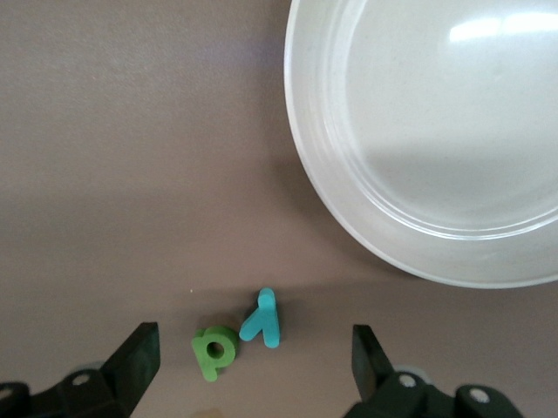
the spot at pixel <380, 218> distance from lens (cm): 16.6
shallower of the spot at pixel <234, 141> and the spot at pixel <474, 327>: spot at pixel <234, 141>
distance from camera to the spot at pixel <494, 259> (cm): 16.9
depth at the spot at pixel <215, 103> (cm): 16.7
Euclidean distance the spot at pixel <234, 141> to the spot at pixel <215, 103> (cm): 2.1
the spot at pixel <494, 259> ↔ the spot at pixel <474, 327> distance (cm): 5.3
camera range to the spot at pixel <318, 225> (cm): 18.3
